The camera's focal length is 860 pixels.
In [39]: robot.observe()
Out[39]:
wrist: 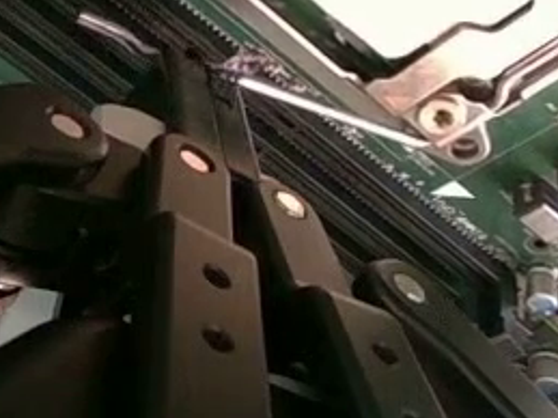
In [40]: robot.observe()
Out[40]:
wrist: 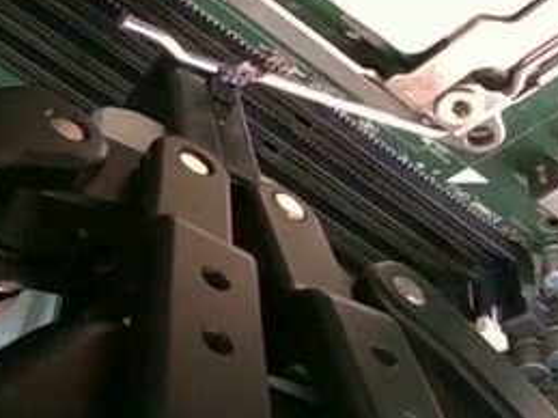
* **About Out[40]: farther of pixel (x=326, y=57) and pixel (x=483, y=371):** Pixel (x=326, y=57)
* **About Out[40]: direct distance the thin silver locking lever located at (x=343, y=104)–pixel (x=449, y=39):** 2.7 centimeters
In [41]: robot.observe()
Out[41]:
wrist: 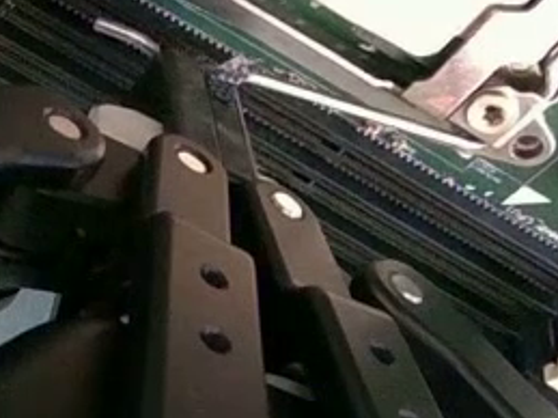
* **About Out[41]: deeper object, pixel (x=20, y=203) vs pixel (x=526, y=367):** Pixel (x=526, y=367)
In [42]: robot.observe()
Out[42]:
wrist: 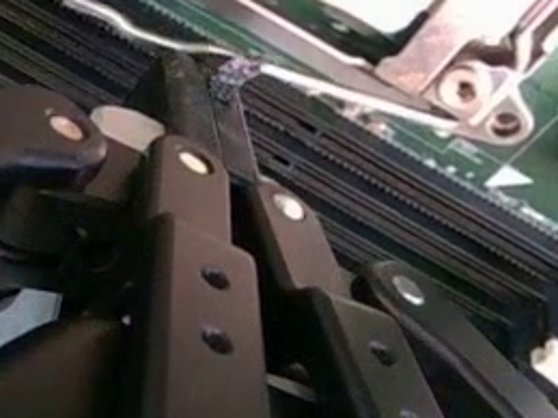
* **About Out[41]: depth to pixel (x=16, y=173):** 10.0 centimeters
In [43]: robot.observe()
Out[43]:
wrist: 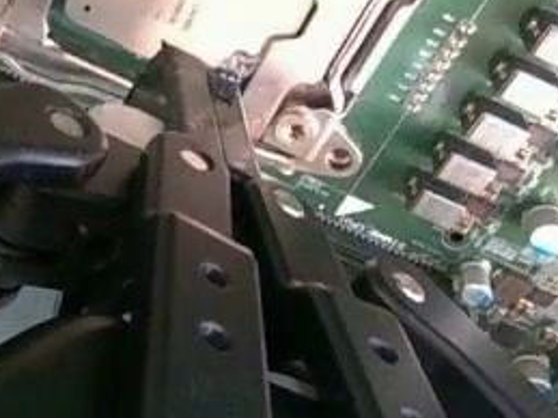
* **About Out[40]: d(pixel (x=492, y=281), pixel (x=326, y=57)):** 7.1 centimeters
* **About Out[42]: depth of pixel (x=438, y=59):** 15.2 centimeters
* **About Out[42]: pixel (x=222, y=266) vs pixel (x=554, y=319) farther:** Pixel (x=554, y=319)
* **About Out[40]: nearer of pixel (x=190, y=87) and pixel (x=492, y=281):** Pixel (x=190, y=87)
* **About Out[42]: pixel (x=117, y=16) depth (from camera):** 16.1 centimeters
